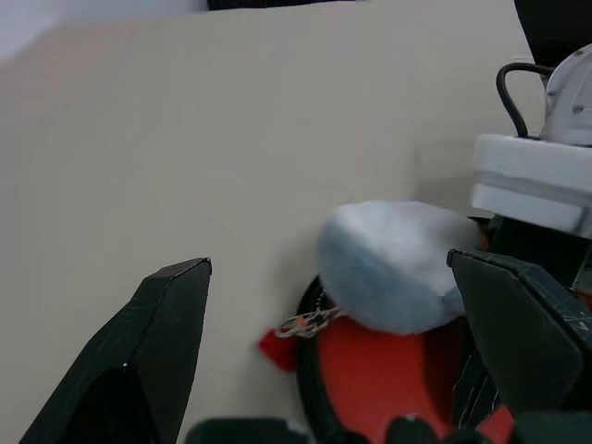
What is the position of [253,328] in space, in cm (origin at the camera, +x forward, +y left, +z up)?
(22.0, 2.5, -6.4)

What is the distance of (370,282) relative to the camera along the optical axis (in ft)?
0.517

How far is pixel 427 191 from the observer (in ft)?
0.894

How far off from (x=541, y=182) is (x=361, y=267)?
75 millimetres

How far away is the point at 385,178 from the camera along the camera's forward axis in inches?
11.23

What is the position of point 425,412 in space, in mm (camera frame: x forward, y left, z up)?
(176, -63, -93)

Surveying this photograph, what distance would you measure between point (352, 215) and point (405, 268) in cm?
3.3

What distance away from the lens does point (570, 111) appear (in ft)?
0.514

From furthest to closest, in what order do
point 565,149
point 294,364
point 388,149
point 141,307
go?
point 388,149
point 294,364
point 565,149
point 141,307

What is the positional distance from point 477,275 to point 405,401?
0.382ft

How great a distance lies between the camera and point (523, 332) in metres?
0.072

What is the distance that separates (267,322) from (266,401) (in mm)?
45

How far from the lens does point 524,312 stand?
0.236 ft

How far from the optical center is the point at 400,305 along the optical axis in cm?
15.5

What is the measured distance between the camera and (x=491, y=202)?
12.2 centimetres

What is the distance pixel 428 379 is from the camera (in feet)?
0.605

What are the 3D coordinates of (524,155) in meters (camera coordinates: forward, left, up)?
(0.109, -0.070, 0.020)

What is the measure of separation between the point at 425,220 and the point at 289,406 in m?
0.121

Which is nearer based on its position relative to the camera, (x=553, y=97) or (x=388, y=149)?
(x=553, y=97)

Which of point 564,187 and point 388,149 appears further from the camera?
point 388,149

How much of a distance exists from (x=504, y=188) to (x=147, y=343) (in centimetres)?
11.1

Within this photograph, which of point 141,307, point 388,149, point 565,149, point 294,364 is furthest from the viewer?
point 388,149

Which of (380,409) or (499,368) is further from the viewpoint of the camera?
(380,409)
